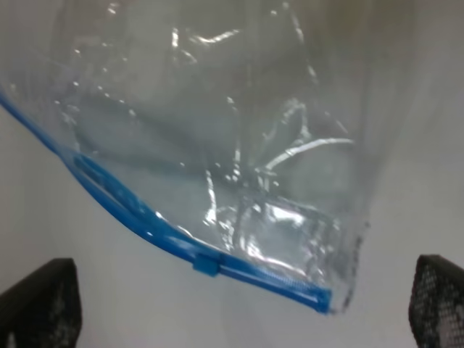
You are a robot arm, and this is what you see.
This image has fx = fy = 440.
finger-to-blue strip gap: 94 mm
